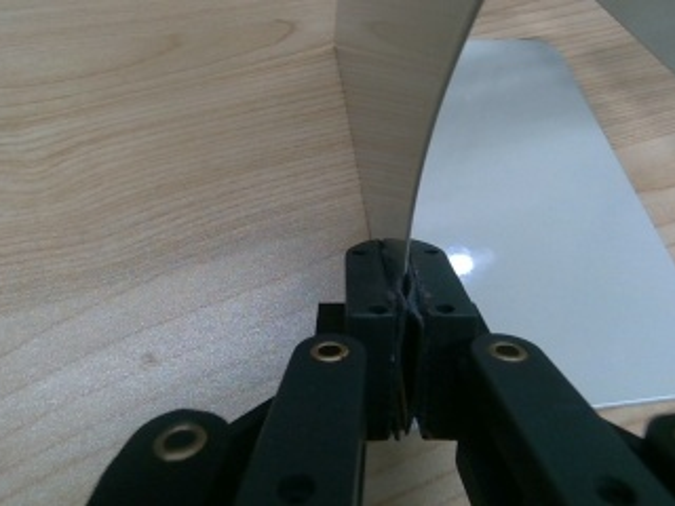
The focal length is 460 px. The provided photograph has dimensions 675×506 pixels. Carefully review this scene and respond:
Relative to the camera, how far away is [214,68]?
0.155 metres

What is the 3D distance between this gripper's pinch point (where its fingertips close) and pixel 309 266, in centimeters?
2.1

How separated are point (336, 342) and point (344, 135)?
88mm

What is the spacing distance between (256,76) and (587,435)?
0.142 m

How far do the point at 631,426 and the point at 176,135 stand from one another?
0.139 m

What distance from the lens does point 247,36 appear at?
0.166m

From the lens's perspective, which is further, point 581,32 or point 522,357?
point 581,32

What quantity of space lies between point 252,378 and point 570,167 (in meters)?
0.116

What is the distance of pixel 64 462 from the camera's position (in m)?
0.091

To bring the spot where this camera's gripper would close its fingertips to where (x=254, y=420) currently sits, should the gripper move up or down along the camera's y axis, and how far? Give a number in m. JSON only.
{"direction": "down", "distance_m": 0.017}

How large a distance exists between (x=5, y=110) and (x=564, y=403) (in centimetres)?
16.4

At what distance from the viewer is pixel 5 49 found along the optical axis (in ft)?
0.497

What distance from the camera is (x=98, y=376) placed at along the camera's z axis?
10.0 centimetres

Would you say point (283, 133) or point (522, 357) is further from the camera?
point (283, 133)

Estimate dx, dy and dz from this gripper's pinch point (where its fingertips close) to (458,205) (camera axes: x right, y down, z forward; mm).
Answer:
(23, -20, 20)

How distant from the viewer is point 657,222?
0.135 meters

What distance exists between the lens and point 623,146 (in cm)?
15.1

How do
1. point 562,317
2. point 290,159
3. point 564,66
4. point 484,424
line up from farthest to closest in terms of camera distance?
point 564,66 > point 290,159 > point 562,317 > point 484,424

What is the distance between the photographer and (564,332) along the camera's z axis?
11.4 cm

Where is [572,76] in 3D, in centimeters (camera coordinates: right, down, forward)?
(8.8, -6.6, 16.8)

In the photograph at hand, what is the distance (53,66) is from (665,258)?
198 mm

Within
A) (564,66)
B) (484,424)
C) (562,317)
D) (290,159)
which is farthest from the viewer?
(564,66)

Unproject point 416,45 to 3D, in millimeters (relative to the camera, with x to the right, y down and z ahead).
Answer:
(14, -35, 77)

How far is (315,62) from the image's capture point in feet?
0.529

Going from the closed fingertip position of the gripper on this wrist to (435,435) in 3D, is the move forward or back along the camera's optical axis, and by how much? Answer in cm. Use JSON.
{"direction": "back", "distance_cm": 3.6}

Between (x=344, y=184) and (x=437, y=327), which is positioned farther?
(x=344, y=184)

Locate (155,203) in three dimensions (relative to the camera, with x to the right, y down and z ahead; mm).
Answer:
(-50, -14, 125)
